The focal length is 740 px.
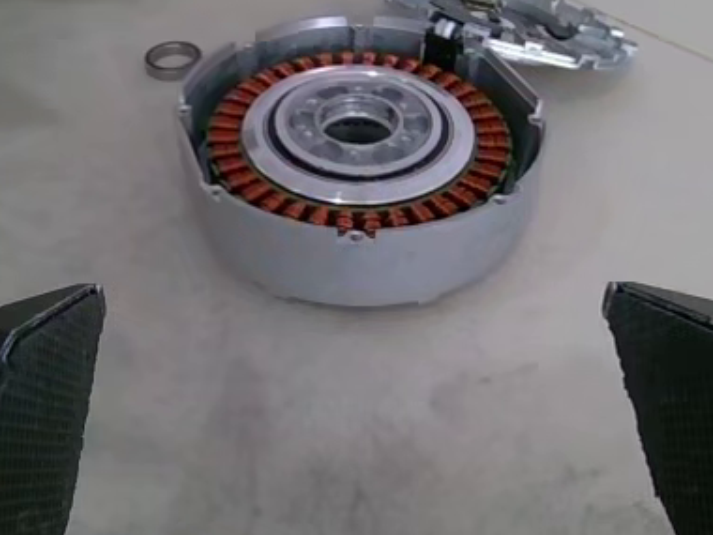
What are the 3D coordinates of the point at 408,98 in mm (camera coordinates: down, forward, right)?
(-45, 199, 14)

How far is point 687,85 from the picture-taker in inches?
9.53

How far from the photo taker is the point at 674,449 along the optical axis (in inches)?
3.47

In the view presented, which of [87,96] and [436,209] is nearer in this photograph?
[436,209]

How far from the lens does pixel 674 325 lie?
0.09 metres

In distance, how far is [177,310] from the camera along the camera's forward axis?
175mm

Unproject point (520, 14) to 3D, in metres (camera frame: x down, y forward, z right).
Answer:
(-0.087, 0.257, 0.056)

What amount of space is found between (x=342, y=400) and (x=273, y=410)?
0.01m

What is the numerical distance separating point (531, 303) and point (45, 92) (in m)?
0.17

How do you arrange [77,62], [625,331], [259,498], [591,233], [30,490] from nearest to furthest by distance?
[30,490] < [625,331] < [259,498] < [591,233] < [77,62]

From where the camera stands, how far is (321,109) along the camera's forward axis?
19.3 centimetres

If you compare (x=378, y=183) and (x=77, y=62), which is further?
(x=77, y=62)

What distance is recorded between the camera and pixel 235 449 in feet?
0.50

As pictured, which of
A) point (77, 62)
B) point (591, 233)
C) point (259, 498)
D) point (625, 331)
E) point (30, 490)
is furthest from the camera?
point (77, 62)

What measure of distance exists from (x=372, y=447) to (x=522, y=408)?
0.03 meters

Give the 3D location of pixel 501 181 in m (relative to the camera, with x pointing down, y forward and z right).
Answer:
(-0.021, 0.185, 0.035)

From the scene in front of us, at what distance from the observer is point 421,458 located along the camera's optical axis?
151 mm

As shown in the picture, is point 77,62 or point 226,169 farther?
point 77,62

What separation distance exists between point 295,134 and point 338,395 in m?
0.07

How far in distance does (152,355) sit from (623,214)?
125 millimetres

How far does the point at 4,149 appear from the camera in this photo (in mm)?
213

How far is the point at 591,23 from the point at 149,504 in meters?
0.21

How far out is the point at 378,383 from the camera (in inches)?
6.41
